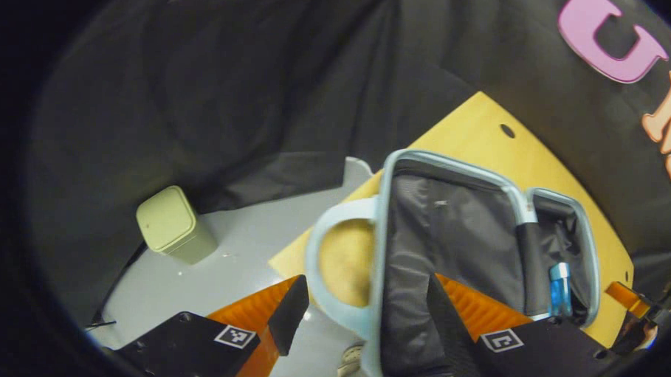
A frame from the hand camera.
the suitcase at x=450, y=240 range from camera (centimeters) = 24.4
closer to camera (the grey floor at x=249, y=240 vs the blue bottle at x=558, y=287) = blue bottle
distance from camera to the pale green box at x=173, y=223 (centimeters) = 63.3
